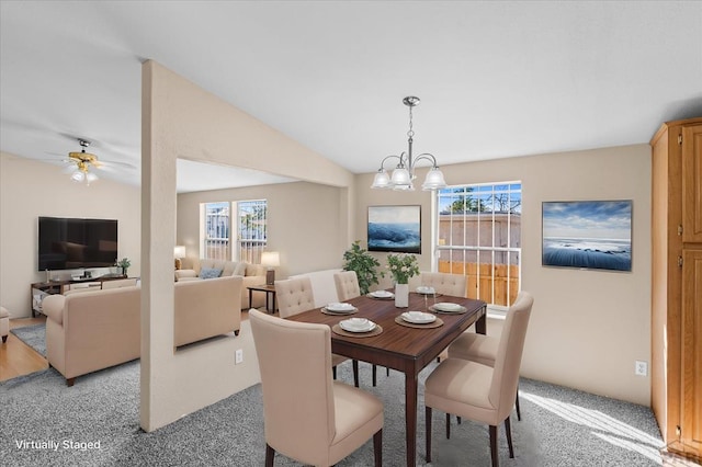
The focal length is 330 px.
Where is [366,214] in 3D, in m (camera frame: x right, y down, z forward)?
(0.22, -0.27, 4.66)

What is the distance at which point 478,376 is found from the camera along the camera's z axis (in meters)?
2.21

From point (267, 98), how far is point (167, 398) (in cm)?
250

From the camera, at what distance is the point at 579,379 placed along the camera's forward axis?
10.4ft

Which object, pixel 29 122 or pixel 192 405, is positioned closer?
pixel 192 405

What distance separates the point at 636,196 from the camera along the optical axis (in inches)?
115

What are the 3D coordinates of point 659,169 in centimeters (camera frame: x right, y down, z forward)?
(239, -50, 258)

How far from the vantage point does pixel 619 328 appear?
118 inches

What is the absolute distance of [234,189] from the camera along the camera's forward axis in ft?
21.6

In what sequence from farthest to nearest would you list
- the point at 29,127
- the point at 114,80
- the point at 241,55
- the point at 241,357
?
1. the point at 29,127
2. the point at 241,357
3. the point at 114,80
4. the point at 241,55

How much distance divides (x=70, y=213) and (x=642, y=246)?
8.16 metres

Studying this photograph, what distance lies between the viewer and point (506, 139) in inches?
122

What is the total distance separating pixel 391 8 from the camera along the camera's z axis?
1.67 m

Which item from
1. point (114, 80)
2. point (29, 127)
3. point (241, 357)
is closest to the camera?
point (114, 80)

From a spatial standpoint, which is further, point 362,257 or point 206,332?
point 362,257

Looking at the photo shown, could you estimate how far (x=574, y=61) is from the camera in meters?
1.90

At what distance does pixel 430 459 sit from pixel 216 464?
1364mm

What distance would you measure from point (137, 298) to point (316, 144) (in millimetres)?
2520

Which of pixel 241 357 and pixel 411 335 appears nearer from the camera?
pixel 411 335

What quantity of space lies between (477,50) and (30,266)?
723 centimetres

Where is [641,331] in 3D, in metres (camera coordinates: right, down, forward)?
(2.53, 0.86, 2.92)

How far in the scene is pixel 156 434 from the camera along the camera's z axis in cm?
241

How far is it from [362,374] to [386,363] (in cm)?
186
